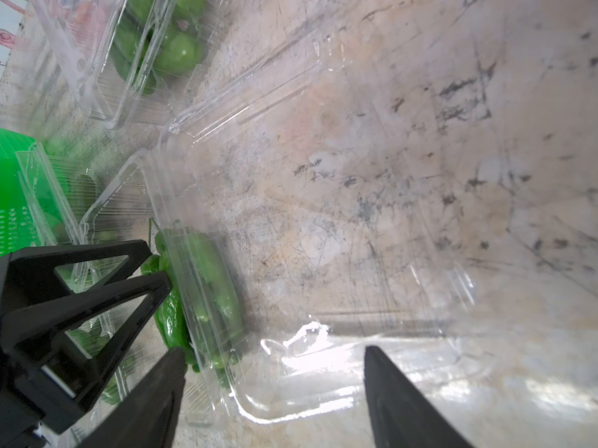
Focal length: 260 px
is the green basket at pixel (4,231) sitting to the right of the fingers? (Y/N)
Answer: N
For a robot that picked up the green basket at pixel (4,231), which way would it carry it to reach the container at pixel (134,48), left or right in the frame?
Answer: right
Does the green basket at pixel (4,231) have to move farther from or closer to the camera to get to the container at pixel (134,48)?
Answer: closer
